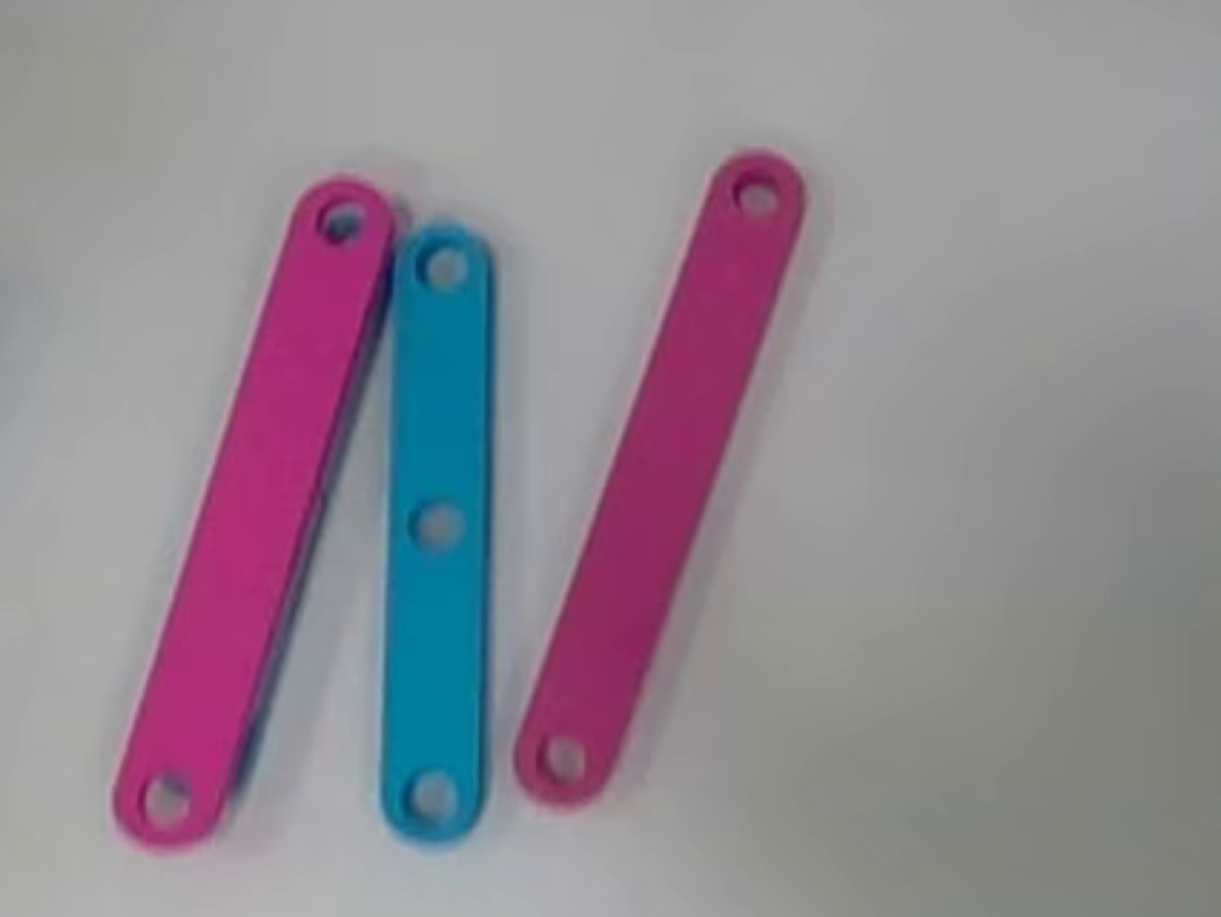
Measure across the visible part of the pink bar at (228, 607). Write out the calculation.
Physical span ≈ 12.9 cm
Edge pixels: (156, 845), (359, 182)
Apparent span = √((359 − 156)² + (845 − 182)²) = 693 px
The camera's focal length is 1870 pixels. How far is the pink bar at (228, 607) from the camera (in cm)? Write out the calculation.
Distance = focal length × physical span ÷ apparent span = 1870 × 12.9 ÷ 693 = 34.8 cm
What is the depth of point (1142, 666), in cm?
32.2
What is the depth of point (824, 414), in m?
0.342
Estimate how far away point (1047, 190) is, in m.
0.347
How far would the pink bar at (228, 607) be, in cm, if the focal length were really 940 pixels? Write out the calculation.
Distance = focal length × physical span ÷ apparent span = 940 × 12.9 ÷ 693 = 17.5 cm
